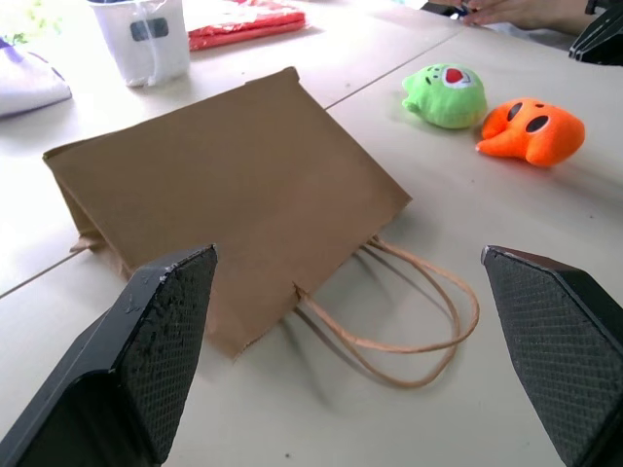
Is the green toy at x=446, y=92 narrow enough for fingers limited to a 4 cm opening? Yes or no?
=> No.
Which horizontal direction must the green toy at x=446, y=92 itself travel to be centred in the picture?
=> left
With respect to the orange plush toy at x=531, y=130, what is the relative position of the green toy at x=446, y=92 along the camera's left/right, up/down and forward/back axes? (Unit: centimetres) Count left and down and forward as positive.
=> [6.9, -5.0, 3.7]
